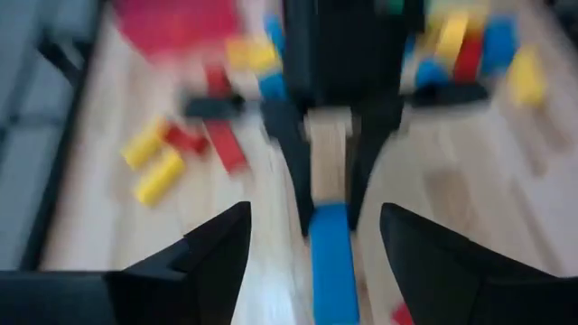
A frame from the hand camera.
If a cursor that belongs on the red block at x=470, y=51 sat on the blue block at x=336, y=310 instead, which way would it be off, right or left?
left
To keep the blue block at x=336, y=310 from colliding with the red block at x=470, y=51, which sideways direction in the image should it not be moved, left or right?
right
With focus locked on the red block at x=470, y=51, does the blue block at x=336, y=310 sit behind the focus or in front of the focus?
in front of the focus
